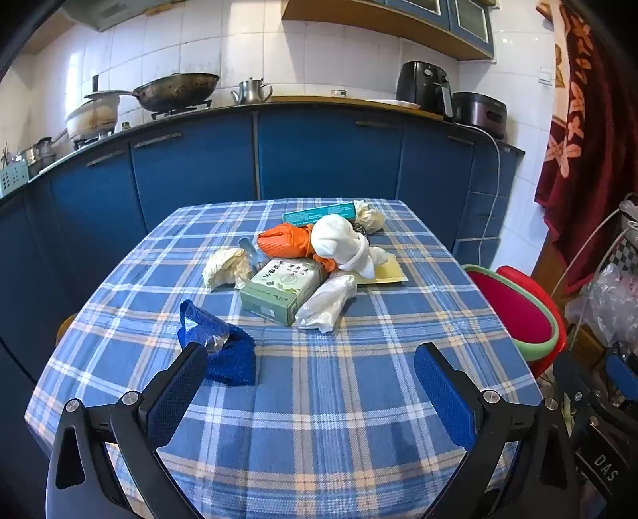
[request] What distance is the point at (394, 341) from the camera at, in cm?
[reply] 22.0cm.
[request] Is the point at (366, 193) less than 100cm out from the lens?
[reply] Yes.
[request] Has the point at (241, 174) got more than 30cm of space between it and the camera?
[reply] Yes.
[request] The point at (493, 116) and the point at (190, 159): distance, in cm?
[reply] 123.6cm.
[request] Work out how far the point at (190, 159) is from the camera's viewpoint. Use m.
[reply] 0.580m.
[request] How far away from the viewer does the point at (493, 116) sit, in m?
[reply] 0.721m.
